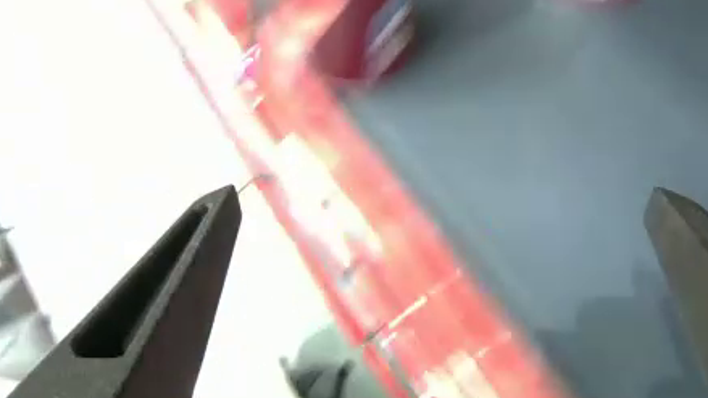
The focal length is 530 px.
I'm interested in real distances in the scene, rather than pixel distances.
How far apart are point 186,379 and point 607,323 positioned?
0.539 feet

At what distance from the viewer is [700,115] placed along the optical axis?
0.232 meters

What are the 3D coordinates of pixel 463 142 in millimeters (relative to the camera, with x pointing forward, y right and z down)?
(240, 50, -26)

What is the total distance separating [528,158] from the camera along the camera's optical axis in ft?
0.763

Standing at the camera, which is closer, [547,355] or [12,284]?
[547,355]

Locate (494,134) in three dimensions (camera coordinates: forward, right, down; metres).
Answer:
(0.240, 0.064, -0.029)

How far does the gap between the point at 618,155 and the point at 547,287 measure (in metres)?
0.072

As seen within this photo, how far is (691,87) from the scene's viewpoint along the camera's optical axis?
23.9 cm

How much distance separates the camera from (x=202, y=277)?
0.346 ft

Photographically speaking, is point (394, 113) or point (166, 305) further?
point (394, 113)

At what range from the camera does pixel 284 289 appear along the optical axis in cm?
116.9

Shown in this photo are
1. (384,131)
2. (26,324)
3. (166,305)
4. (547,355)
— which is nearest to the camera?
(166,305)

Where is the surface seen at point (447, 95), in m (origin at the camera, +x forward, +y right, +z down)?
(0.253, 0.045, -0.049)

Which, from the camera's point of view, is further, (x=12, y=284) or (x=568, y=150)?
(x=12, y=284)

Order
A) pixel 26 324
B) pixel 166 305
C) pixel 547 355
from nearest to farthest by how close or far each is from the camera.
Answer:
pixel 166 305, pixel 547 355, pixel 26 324

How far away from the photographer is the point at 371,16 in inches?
8.46

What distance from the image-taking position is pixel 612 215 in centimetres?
21.6

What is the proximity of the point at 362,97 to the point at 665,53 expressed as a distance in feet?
0.490

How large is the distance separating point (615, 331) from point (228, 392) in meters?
0.853

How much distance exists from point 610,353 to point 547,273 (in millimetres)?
38

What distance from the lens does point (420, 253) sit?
9.14 inches

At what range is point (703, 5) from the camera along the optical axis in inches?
10.16

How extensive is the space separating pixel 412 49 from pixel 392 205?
0.085m
